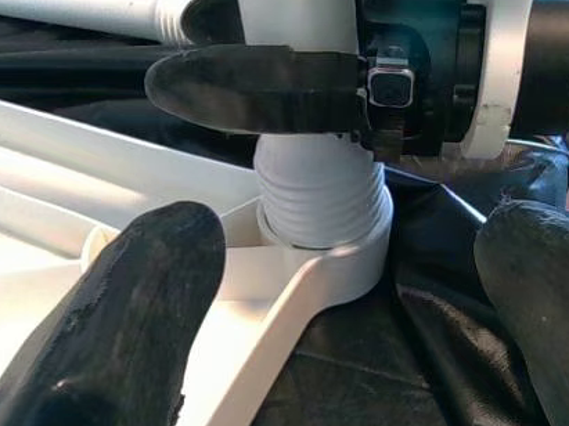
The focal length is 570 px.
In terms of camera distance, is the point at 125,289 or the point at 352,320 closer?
the point at 125,289

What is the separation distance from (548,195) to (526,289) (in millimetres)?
217

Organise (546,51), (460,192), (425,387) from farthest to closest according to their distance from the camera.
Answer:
1. (460,192)
2. (425,387)
3. (546,51)

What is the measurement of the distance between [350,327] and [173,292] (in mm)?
173

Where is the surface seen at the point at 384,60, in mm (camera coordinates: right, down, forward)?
(29, -44, 159)

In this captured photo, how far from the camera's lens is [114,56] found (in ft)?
1.29

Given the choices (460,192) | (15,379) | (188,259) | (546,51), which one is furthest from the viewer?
(460,192)

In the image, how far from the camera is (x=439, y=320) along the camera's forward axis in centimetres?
23.0

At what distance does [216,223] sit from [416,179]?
0.672ft

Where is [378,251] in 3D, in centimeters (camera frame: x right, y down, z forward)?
(4.0, 1.6, 24.0)

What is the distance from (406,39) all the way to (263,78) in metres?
0.04

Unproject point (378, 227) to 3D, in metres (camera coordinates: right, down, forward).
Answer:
(0.040, 0.006, 0.237)

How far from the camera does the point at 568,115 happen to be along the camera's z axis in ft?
0.55

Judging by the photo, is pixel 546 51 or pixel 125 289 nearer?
pixel 125 289

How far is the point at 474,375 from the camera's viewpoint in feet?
0.70

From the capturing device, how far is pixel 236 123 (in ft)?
0.58

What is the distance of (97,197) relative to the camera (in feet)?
0.96

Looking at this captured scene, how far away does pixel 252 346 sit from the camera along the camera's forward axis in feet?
0.67

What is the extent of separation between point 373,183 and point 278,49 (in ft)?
0.26

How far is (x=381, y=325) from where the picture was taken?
0.782 ft

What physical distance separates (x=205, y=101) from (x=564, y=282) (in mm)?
125

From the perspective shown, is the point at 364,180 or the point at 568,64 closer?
the point at 568,64

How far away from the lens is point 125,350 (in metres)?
0.06
